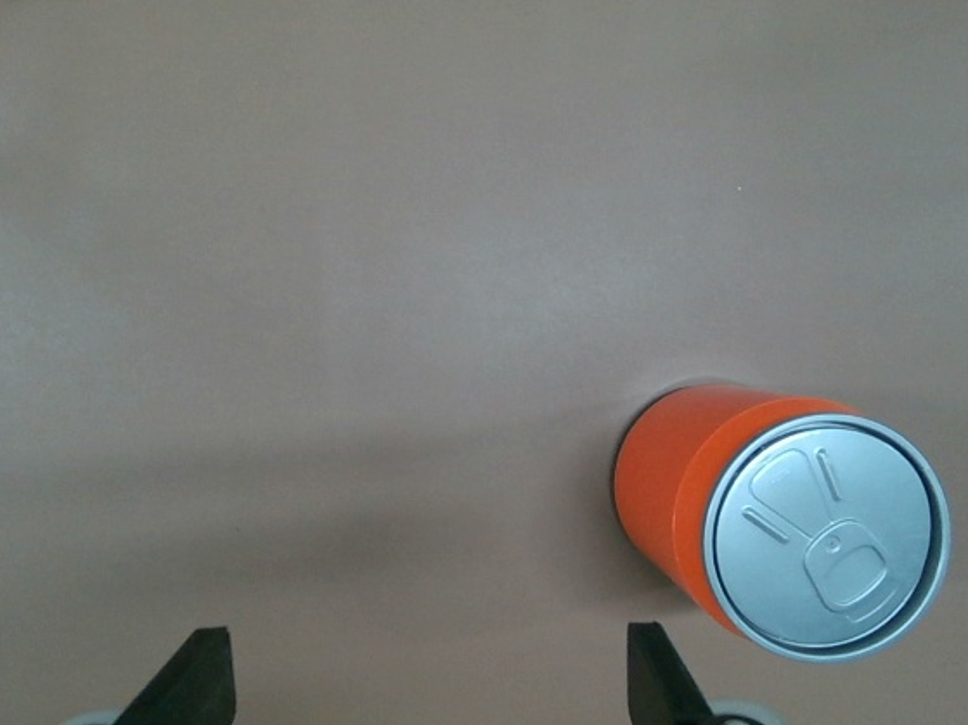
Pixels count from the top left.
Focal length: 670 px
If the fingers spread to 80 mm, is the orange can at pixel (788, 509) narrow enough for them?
no

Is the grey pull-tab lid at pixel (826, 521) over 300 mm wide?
no

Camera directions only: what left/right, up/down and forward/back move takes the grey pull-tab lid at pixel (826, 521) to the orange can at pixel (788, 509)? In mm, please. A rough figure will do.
left by 25, up by 8, back by 1

